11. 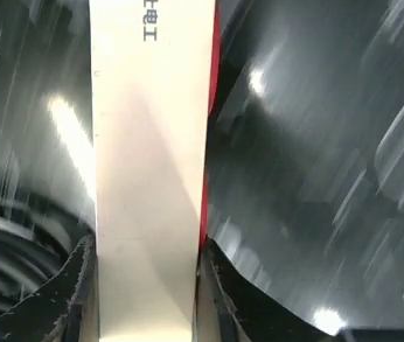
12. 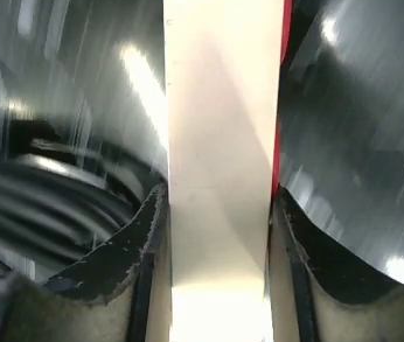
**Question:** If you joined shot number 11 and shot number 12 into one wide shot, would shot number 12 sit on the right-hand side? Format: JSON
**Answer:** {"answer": "no"}

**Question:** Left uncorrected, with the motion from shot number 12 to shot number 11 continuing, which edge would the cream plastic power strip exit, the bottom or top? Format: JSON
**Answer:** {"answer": "bottom"}

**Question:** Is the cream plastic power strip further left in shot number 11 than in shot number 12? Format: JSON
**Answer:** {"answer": "yes"}

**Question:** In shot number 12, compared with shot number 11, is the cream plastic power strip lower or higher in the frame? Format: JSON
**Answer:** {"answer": "higher"}

